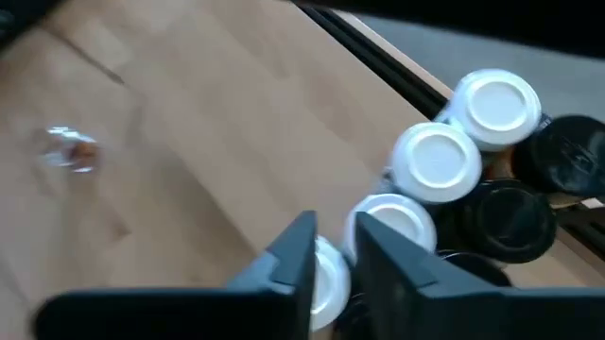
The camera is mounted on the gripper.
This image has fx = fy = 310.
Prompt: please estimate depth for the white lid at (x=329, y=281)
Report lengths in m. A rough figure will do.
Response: Roughly 0.15 m.

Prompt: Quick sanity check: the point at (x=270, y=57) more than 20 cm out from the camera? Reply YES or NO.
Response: YES

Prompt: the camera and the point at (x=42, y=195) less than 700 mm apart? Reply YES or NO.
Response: YES

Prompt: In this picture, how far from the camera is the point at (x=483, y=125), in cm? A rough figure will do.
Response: Looks like 16 cm.

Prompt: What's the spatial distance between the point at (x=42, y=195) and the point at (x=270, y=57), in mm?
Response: About 321 mm, straight-line.

